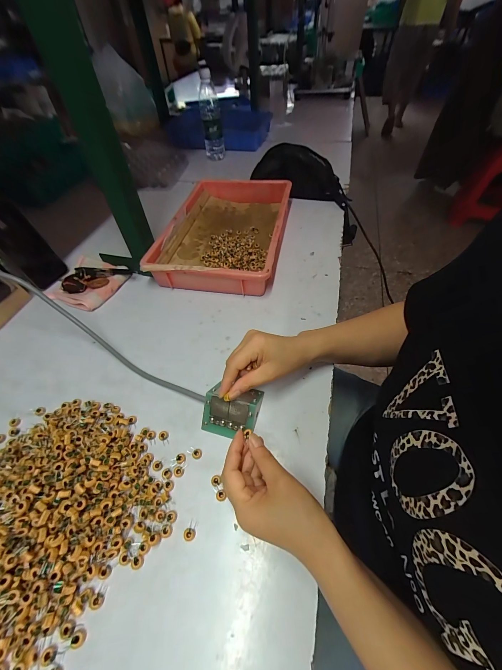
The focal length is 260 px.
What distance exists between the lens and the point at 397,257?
5.681 feet

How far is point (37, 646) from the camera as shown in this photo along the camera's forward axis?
0.235 m

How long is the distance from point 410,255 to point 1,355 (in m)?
2.069

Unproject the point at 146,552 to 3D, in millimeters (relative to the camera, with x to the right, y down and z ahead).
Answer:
(-110, 228, 272)

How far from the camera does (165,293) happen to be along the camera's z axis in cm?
52.7

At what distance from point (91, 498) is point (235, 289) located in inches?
14.49

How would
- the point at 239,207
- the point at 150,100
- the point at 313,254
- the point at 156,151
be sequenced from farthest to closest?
the point at 150,100, the point at 156,151, the point at 239,207, the point at 313,254

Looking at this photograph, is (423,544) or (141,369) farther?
(141,369)

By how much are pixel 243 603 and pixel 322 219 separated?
0.707m

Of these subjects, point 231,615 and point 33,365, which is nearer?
point 231,615

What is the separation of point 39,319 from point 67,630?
1.459ft

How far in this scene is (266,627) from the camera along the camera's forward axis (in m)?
0.236

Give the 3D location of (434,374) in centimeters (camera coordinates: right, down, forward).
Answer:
(14.8, 3.2, 20.9)

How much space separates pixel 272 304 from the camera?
48.5cm

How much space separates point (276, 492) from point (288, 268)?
417 millimetres

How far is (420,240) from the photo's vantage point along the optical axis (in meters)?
1.835

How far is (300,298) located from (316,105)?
4.763 feet

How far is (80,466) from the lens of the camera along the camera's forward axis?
30.1 cm

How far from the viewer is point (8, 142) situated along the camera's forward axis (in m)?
0.763

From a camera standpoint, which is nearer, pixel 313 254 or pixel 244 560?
pixel 244 560

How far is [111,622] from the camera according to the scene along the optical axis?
245 mm

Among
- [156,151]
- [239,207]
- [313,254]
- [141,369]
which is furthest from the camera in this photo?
[156,151]

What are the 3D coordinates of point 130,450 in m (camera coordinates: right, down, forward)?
(-0.153, 0.146, 0.329)
